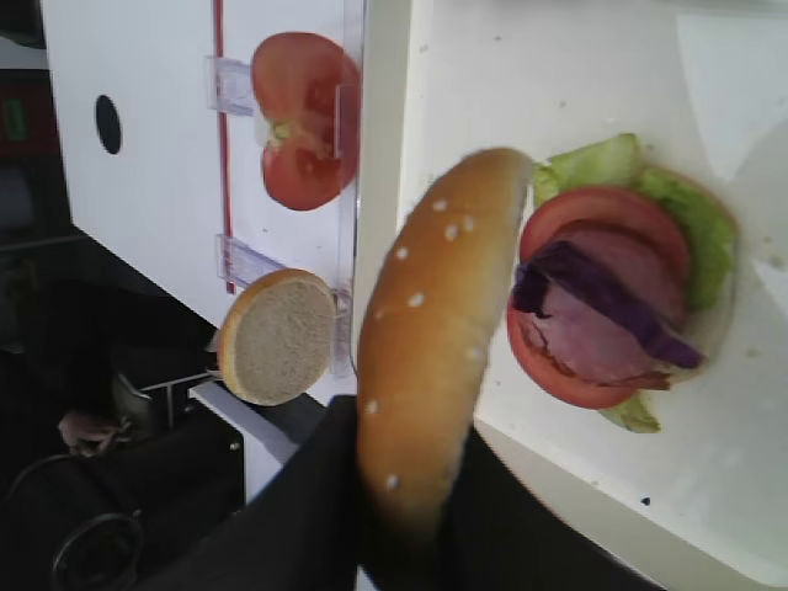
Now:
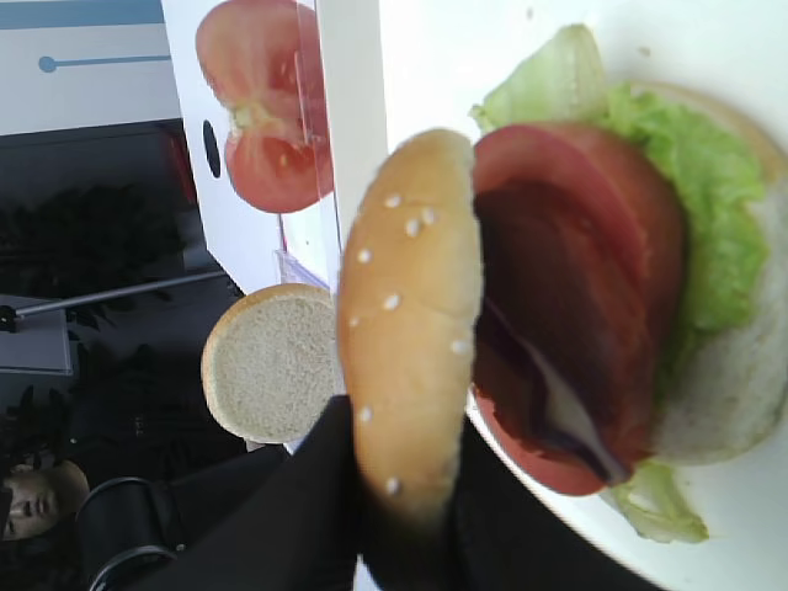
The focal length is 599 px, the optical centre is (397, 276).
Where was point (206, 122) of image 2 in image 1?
[103, 97]
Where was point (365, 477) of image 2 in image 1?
on the gripper
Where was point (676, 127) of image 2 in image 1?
[690, 200]
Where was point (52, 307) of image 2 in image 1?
out of view
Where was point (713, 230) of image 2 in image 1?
[705, 256]
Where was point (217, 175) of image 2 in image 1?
[113, 151]
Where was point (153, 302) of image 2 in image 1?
out of view
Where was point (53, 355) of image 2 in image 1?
out of view
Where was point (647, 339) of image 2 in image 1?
[681, 313]
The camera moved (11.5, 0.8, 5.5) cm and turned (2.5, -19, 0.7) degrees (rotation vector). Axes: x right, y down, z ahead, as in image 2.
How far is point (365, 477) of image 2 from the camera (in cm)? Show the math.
Match in image 1: it moves with the camera, so can't triangulate
Estimated depth: about 8.5 cm
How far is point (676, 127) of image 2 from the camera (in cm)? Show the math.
Match in image 1: (690, 200)
Lens distortion: small
Without the rotation = (690, 200) rotated by (-2.5, 19, -0.7) degrees = (993, 204)
Disparity in x = 993 - 676 = 317 px
Pixels from centre = 993 - 397 = 596 px
Depth = (focal length * move right - pixels from centre * move ahead) / disparity = (599 * 11.5 - 596 * 5.5) / 317 = (6888.5 - 3278) / 317 = 3610.5 / 317 = 11.4 cm
